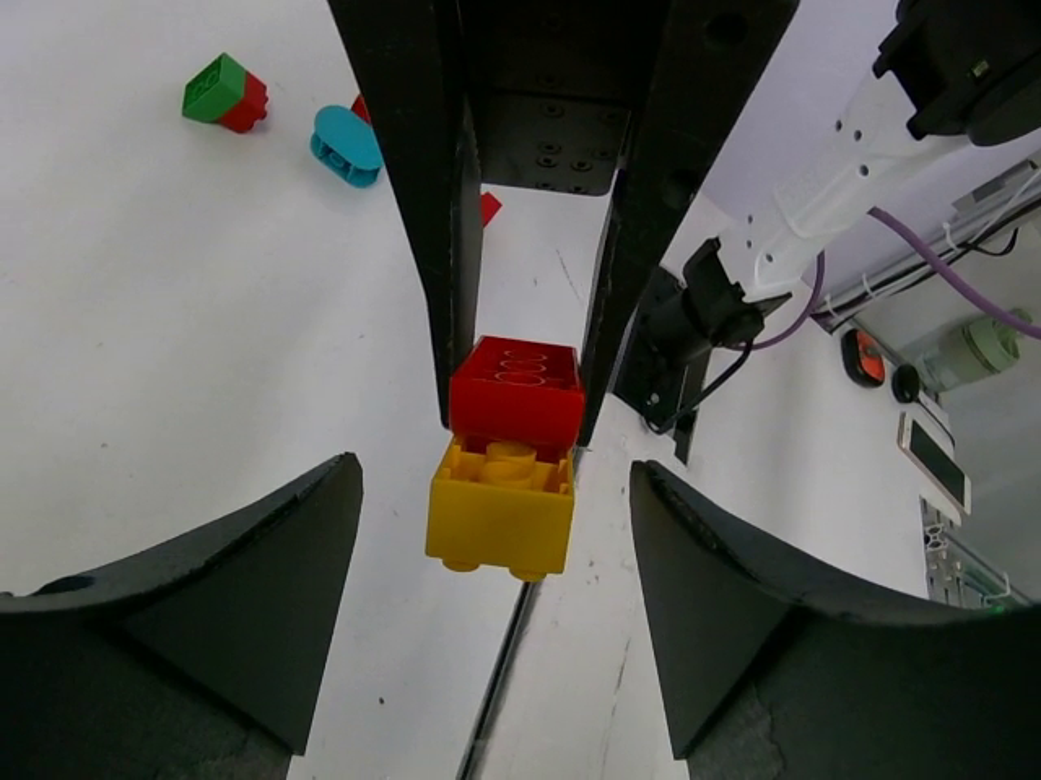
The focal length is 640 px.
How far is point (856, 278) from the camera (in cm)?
85.2
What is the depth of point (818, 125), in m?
0.727
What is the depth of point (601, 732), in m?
0.452
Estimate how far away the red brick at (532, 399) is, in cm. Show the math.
Real size ≈ 3.1 cm
Edges: (451, 388), (583, 407)
Size in the image = √((583 − 451)² + (407 − 388)²) = 133 px
Depth = focal length × real size ÷ size in the image = 640 × 3.1 ÷ 133 = 14.9 cm
